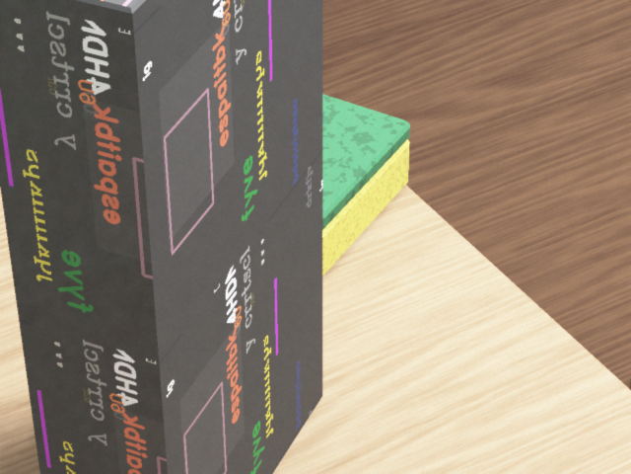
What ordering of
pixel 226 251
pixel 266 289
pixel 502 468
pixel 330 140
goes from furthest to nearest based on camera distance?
1. pixel 330 140
2. pixel 502 468
3. pixel 266 289
4. pixel 226 251

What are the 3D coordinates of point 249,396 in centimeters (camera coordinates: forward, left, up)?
(46.5, 1.7, -4.2)

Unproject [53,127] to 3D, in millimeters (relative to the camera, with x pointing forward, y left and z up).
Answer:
(374, 55, 23)

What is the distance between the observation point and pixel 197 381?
1.403 ft

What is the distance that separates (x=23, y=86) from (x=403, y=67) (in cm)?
151.0

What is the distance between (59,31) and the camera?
357mm

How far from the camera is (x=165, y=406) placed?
41.3 centimetres

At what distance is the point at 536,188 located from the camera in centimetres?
169.9

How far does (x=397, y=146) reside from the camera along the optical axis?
0.586 m

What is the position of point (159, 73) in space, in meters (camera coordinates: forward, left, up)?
(0.364, 0.032, 0.033)

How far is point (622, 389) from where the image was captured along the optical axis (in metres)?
0.526

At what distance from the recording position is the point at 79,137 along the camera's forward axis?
1.221 ft

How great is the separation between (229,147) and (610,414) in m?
0.168

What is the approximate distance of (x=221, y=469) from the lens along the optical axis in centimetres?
45.9

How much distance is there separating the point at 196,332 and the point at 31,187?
57mm

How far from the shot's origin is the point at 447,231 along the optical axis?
1.922ft

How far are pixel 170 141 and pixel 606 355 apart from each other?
117.5 centimetres

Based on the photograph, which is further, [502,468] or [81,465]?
[502,468]

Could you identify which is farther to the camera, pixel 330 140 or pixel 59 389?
pixel 330 140

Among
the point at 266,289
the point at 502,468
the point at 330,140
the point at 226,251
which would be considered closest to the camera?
the point at 226,251

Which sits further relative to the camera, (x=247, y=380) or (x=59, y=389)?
(x=247, y=380)

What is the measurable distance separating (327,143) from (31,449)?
14.5cm
